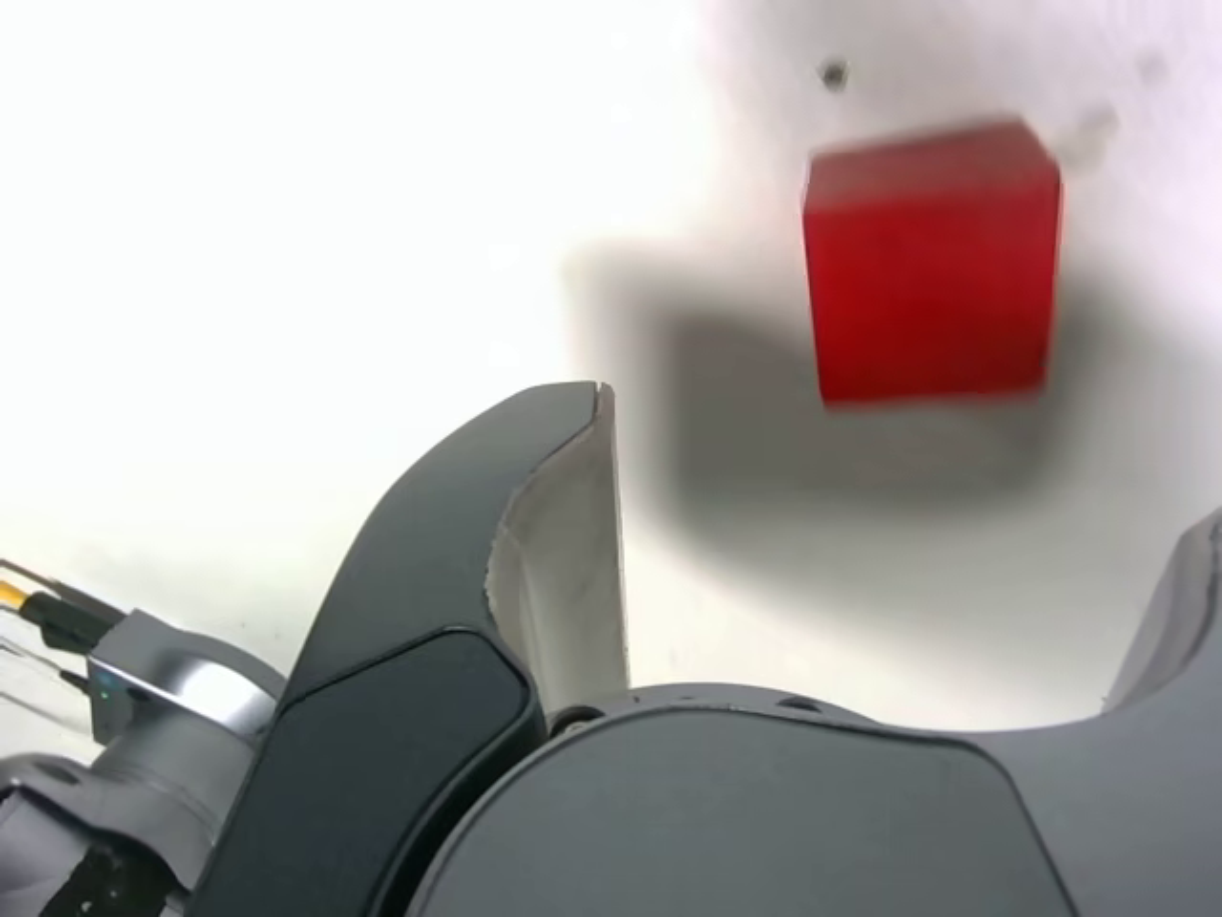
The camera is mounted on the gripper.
Prompt: Can you estimate how wide the red cube at pixel [932, 262] actually is?
(1) 3.9 cm
(2) 1.2 cm
(3) 2.6 cm
(4) 1.8 cm
Response: 1

Prompt: please estimate depth for the red cube at pixel [932, 262]
(1) 6.3 cm
(2) 12.6 cm
Response: 2

